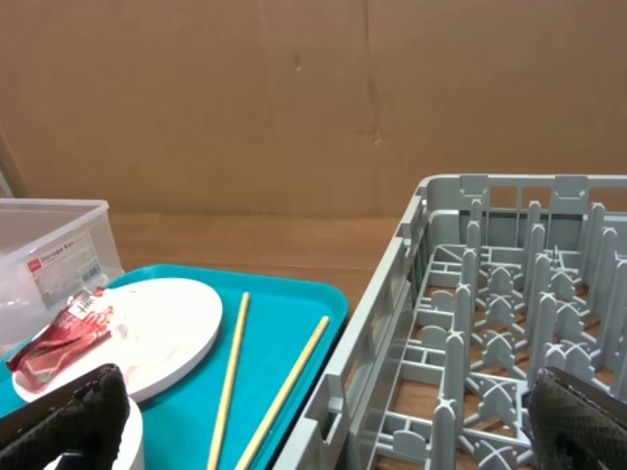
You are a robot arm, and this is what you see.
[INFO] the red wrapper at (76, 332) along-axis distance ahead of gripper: 257 mm
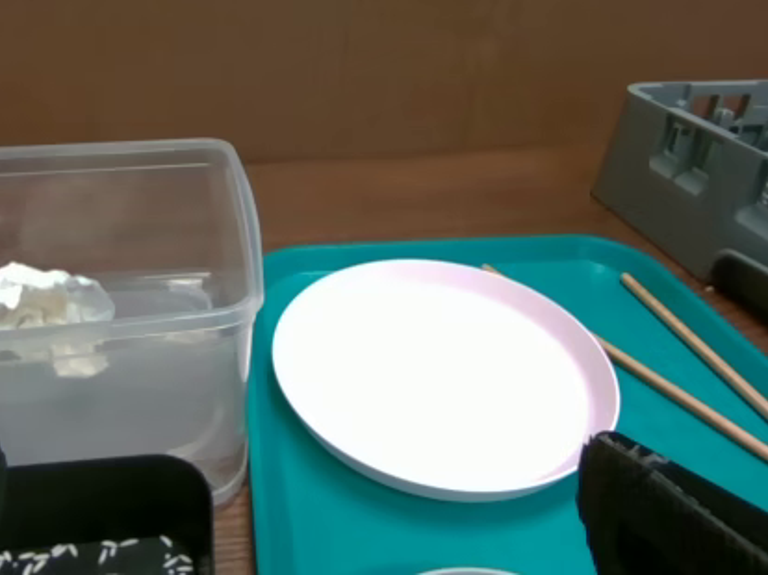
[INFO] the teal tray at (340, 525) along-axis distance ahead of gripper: 113 mm
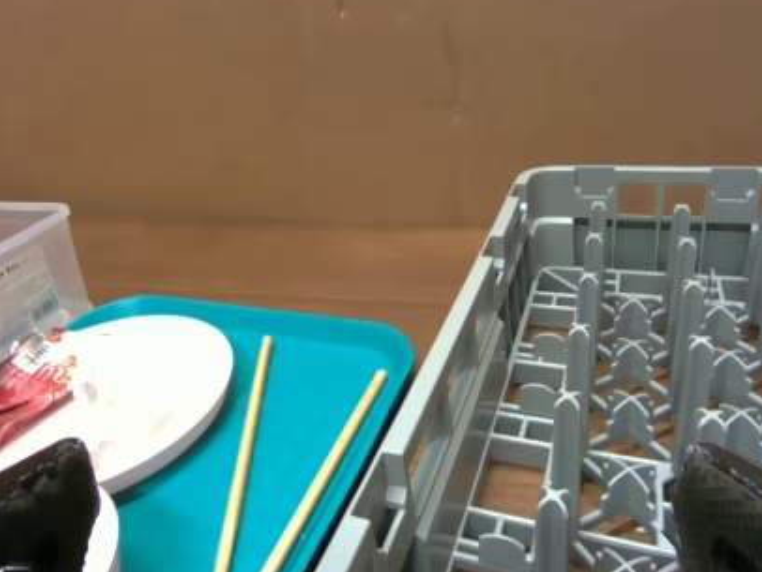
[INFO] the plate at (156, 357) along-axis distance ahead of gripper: 308 mm
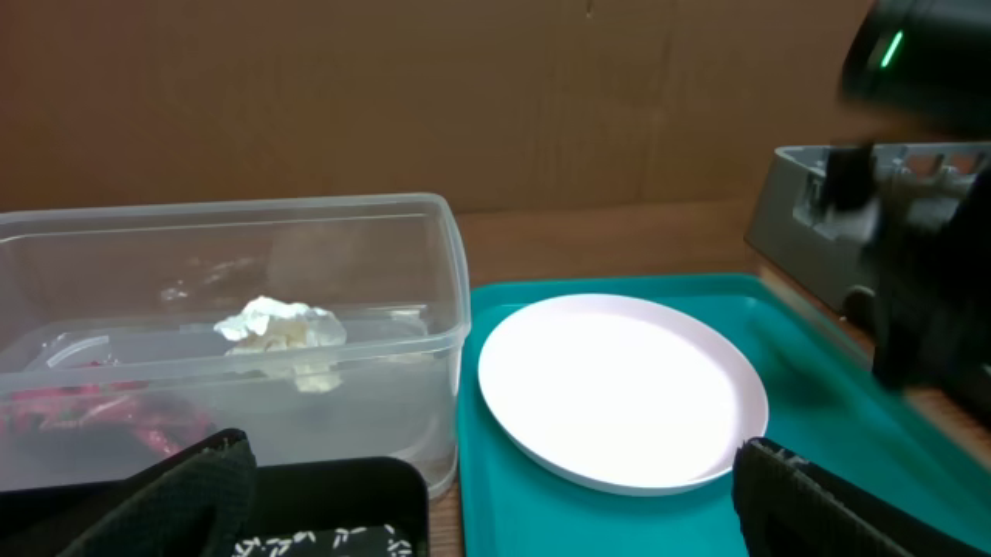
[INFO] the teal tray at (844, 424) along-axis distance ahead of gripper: 180 mm
